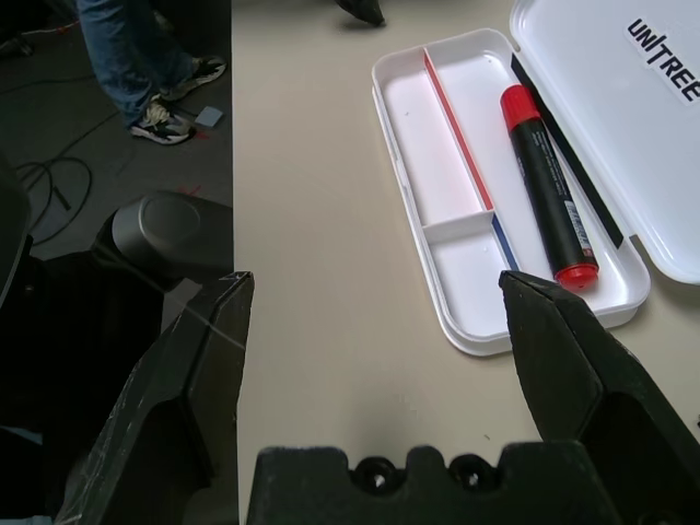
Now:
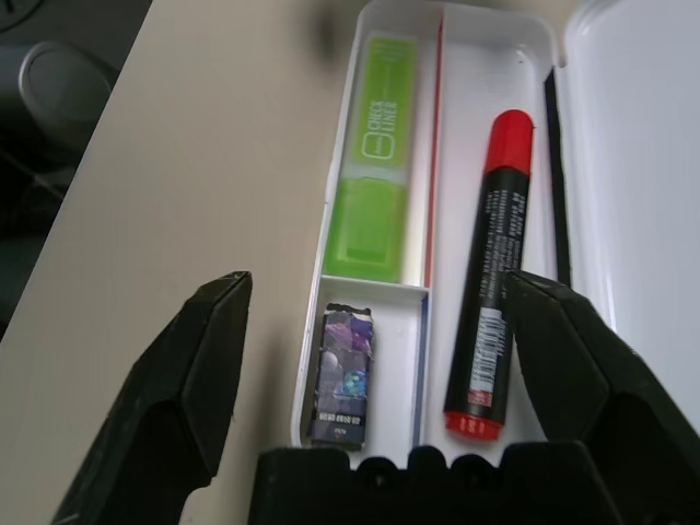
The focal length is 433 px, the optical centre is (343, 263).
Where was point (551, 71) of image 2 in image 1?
[513, 56]
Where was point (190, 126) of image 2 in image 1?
[293, 184]
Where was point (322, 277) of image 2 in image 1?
[423, 228]
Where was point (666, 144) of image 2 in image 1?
[604, 62]
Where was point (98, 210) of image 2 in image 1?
[259, 253]
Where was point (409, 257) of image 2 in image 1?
[471, 200]
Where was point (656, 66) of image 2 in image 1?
[577, 22]
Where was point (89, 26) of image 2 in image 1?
[131, 195]
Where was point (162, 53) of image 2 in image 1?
[255, 151]
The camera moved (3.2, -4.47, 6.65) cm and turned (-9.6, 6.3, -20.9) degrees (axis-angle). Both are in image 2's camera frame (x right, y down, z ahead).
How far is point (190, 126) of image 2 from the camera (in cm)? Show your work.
In image 1: (293, 184)
Lens distortion: small
With the camera's turn undone = (293, 184) rotated by (9.6, -6.3, 20.9) degrees = (289, 83)
Disparity in x = 289 - 190 = 99 px
Pixels from centre = 289 - 343 = -54 px
Depth = (focal length × move right - pixels from centre × move ahead) / disparity = (433 × 3.2 - (-54) × 6.65) / 99 = (1385.6 - (-359.1)) / 99 = 1744.7 / 99 = 17.6 cm
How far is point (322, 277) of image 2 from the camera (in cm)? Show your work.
In image 1: (423, 228)
Lens distortion: small
With the camera's turn undone = (423, 228) rotated by (9.6, -6.3, 20.9) degrees = (397, 179)
Disparity in y = 179 - 277 = -98 px
Pixels from centre = 179 - 263 = -84 px
Depth = (focal length × move down - pixels from centre × move ahead) / disparity = (433 × (-4.47) - (-84) × 6.65) / (-98) = (-1935.51 - (-558.6)) / (-98) = -1376.91 / (-98) = 14.1 cm
